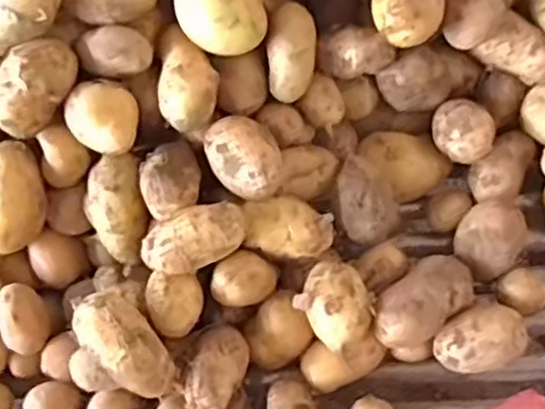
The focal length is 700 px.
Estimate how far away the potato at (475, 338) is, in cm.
46.1
